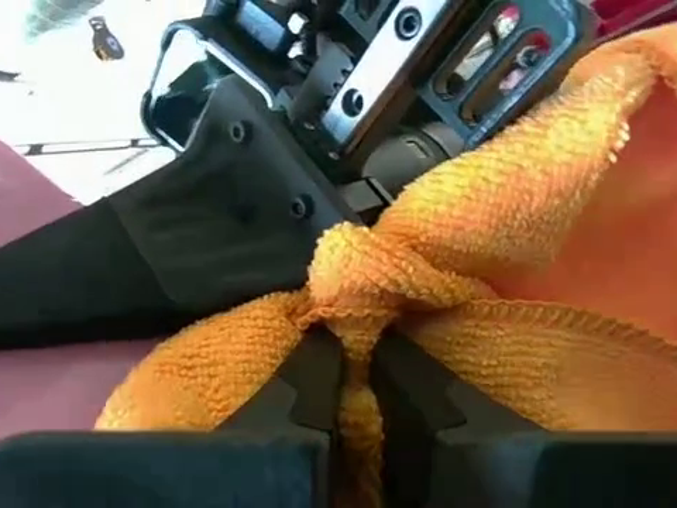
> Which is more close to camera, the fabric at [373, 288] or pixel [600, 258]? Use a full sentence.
In this photo, of the fabric at [373, 288] and pixel [600, 258], the one closer to the camera is the fabric at [373, 288].
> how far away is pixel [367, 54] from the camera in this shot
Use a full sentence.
In camera coordinates, pixel [367, 54] has a depth of 111 mm.
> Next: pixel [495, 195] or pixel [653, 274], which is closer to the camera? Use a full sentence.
Between pixel [495, 195] and pixel [653, 274], the one more in the foreground is pixel [495, 195].
